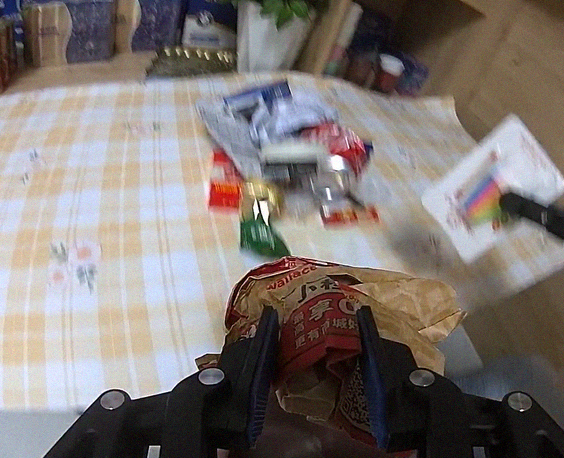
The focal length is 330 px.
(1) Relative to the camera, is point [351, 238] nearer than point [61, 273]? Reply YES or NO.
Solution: NO
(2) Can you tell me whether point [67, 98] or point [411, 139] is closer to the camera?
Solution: The closer one is point [67, 98].
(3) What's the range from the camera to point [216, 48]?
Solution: Roughly 809 millimeters.
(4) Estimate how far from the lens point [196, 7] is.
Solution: Depth: 708 millimeters.
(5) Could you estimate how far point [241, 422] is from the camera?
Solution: 70 millimeters from the camera.
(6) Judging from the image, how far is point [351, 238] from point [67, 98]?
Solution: Around 534 millimeters, point to point.
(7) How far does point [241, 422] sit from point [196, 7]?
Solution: Somewhere around 917 millimeters.
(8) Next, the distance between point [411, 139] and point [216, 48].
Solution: Somewhere around 572 millimeters.
